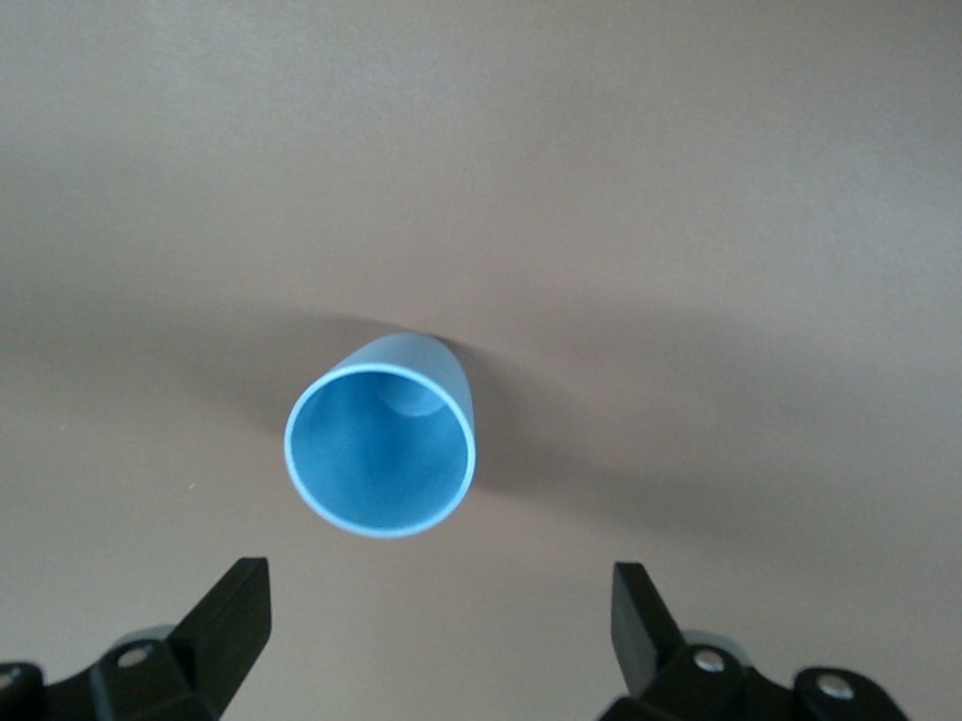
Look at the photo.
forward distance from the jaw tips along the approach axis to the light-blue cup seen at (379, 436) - 15.5 centimetres
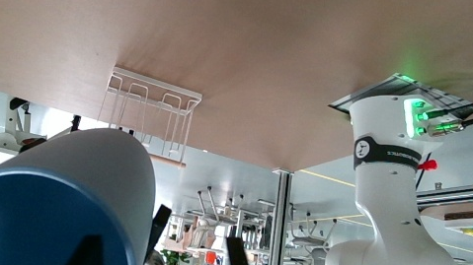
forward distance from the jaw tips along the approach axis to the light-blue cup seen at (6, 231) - 2.6 centimetres
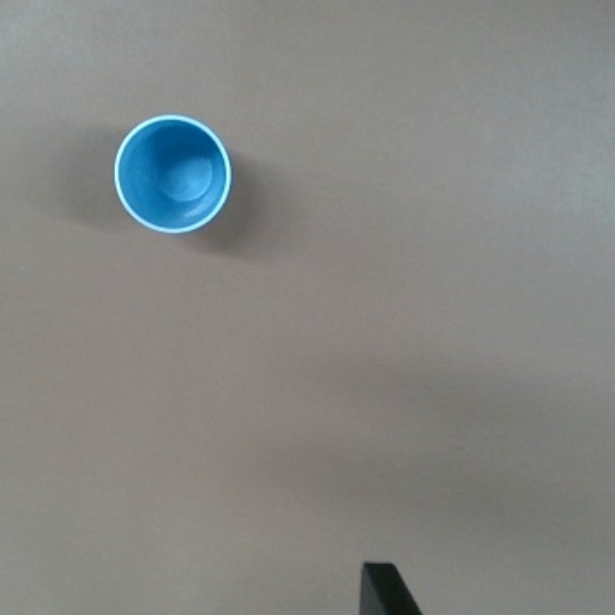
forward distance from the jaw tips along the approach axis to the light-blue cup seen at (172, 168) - 40.2 centimetres
